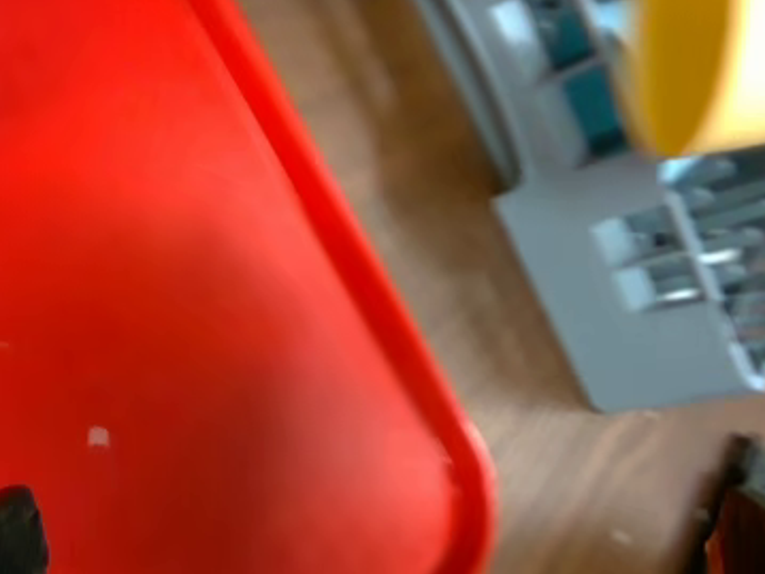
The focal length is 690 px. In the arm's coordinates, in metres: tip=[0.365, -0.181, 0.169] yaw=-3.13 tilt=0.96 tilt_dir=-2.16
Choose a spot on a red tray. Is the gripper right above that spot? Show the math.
Red tray: at (50, 295)
Where the gripper would land: (43, 494)
Error right in the image ≈ -0.007 m
Error up in the image ≈ 0.067 m
Image right, in the arm's axes = (cos(yaw), sin(yaw)) = (cos(-3.13), sin(-3.13)) = (-1.000, -0.012)
Image up, in the arm's axes = (-sin(yaw), cos(yaw)) = (0.012, -1.000)
Move = error right × image right + error up × image up = -0.007 × (-1.000, -0.012) + 0.067 × (0.012, -1.000) = (0.008, -0.067) m
Goal = tip + move = (0.365, -0.181) + (0.008, -0.067) = (0.373, -0.248) m
Length of the move = √(0.008² + (-0.067)²) = 0.067 m
Lined up (within 0.02 m)? 0.067 ≥ 0.02, so no
